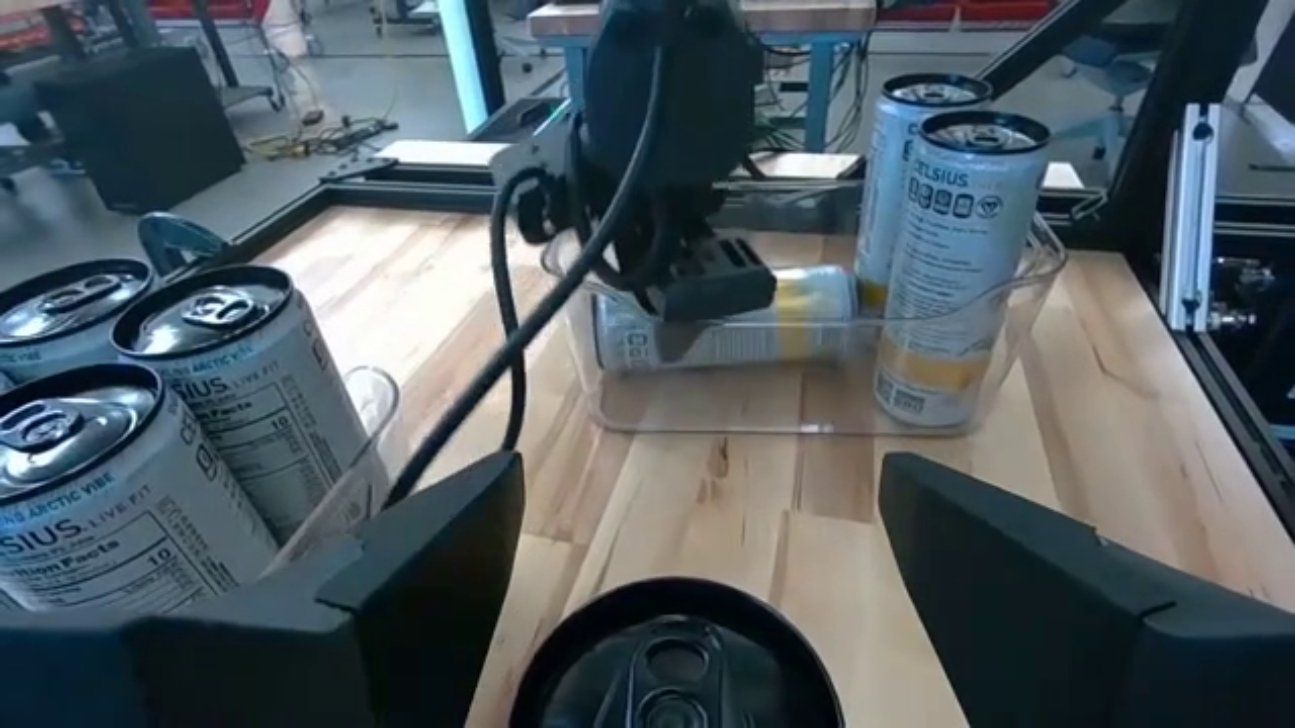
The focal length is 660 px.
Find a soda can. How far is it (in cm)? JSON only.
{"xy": [978, 170], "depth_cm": 26.9}
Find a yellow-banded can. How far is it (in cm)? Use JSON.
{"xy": [798, 330], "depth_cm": 34.9}
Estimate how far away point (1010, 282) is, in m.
0.300
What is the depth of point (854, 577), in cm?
29.4
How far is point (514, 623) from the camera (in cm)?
28.8
